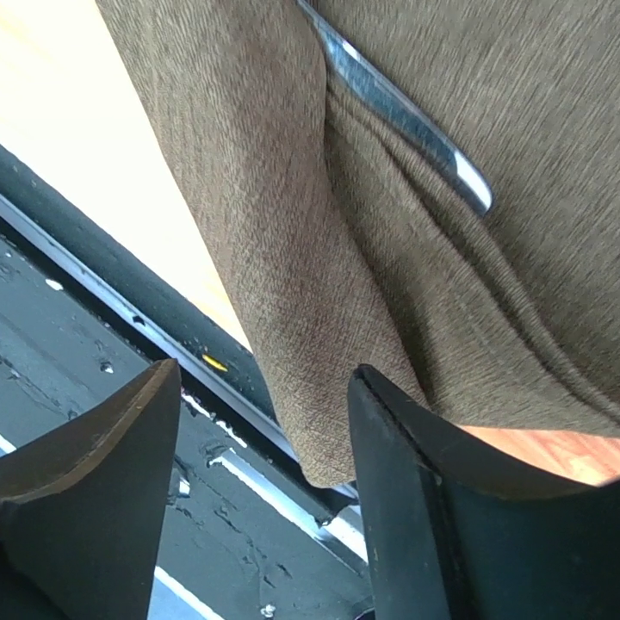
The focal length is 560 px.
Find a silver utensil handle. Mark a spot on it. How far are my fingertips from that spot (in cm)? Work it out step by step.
Where the fingertips would meet: pixel (261, 372), depth ~ 14.9 cm
Silver utensil handle: pixel (399, 114), depth ~ 15.7 cm
Forward = object depth - fingertip depth = 15.7 - 14.9 = 0.8 cm
Right of the fingertips ~ 3.9 cm
Down from the fingertips ~ -7.2 cm
Straight-line distance = sqrt(forward**2 + right**2 + down**2) = sqrt(0.8**2 + 3.9**2 + (-7.2)**2) = 8.2 cm
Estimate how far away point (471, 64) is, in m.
0.15
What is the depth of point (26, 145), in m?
0.21
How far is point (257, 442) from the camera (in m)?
0.24
